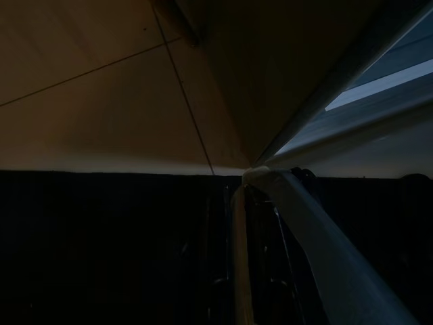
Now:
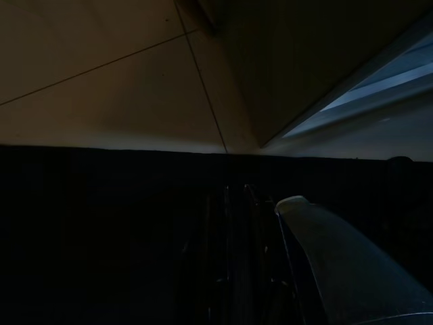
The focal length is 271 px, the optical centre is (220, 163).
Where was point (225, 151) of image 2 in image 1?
[211, 172]
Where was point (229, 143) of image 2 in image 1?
[216, 163]
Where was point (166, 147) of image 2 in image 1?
[143, 169]
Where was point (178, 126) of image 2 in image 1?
[157, 145]
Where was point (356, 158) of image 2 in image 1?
[364, 176]
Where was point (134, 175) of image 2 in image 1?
[104, 203]
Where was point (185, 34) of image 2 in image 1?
[164, 43]
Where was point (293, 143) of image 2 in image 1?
[289, 161]
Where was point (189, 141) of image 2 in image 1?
[170, 161]
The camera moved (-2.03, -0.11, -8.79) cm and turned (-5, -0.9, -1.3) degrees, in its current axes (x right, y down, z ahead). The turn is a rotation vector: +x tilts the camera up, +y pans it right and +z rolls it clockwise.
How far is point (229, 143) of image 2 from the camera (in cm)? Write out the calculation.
Match in image 1: (216, 163)
Lens distortion: small
Corrected for the turn = (216, 163) rotated by (5, 0.9, 1.3) degrees = (221, 139)
Shift in x = 221 - 229 = -8 px, too small to triangulate
Estimated depth ≈ 63.0 cm
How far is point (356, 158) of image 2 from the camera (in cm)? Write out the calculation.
Match in image 1: (364, 176)
Lens distortion: small
Corrected for the turn = (364, 176) rotated by (5, 0.9, 1.3) degrees = (369, 156)
Shift in x = 369 - 356 = 13 px
Pixels from centre = 369 - 220 = 149 px
Depth = (focal length · move right - pixels from centre · move ahead) / shift = (271 · (-2.03) - 149 · (-8.79)) / 13 = (-550.13 - (-1309.71)) / 13 = 759.58 / 13 = 58.4 cm
